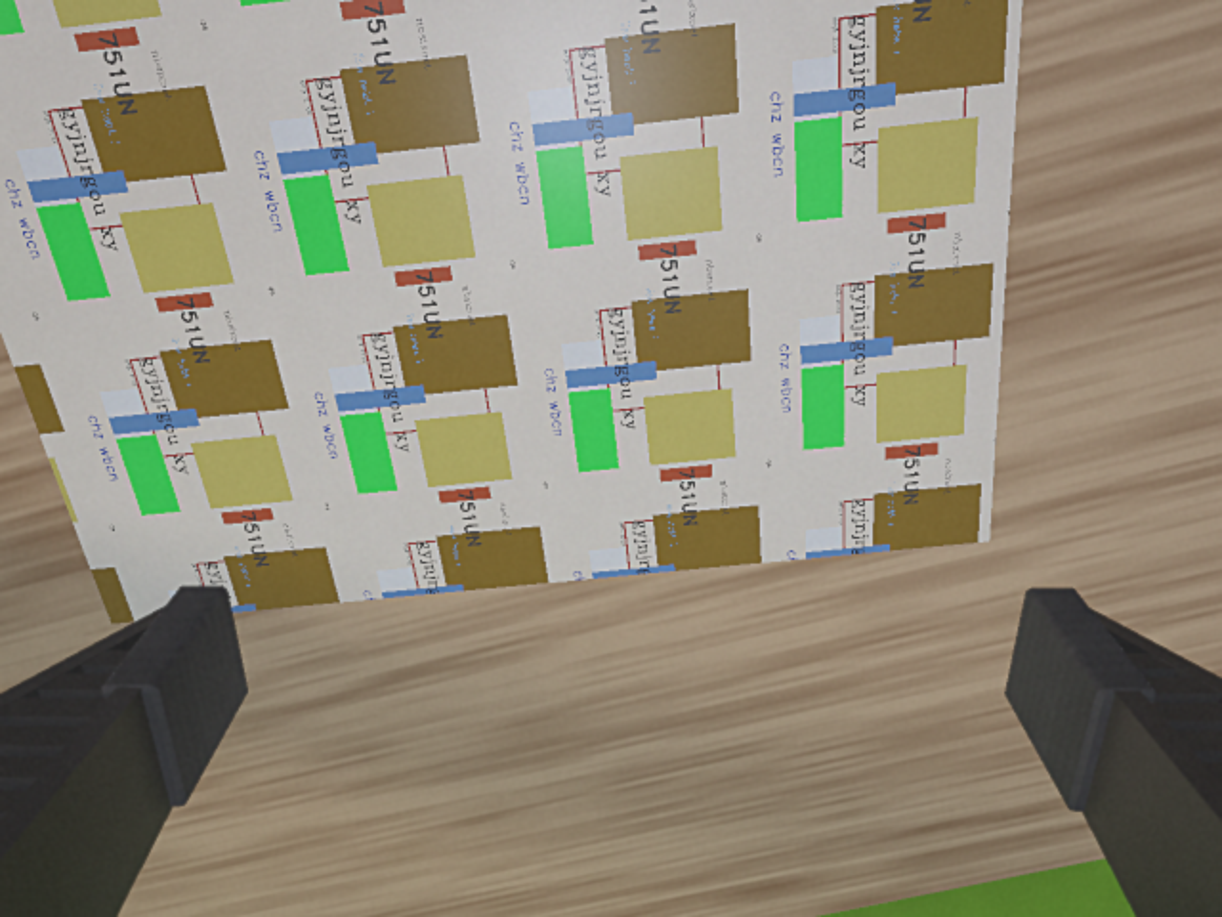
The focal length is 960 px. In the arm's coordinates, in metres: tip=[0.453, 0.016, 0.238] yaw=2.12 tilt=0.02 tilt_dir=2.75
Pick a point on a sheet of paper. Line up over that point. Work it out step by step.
Sheet of paper: pixel (503, 285)
Where the gripper would land: (614, 264)
Offset right in the picture ~ -0.033 m
Offset up in the picture ~ -0.006 m
Picture right, in the arm's axes = (cos(yaw), sin(yaw)) = (cos(2.12), sin(2.12)) = (-0.522, 0.853)
Picture up, in the arm's axes = (-sin(yaw), cos(yaw)) = (-0.853, -0.522)
Move = offset right * picture right + offset up * picture up = -0.033 * (-0.522, 0.853) + (-0.006) * (-0.853, -0.522) = (0.022, -0.025) m
Goal = tip + move = (0.453, 0.016) + (0.022, -0.025) = (0.475, -0.009) m
Distance to move = sqrt(0.022**2 + (-0.025)**2) = 0.033 m
Already lined up (within 0.02 m)? 0.033 >= 0.02, so no
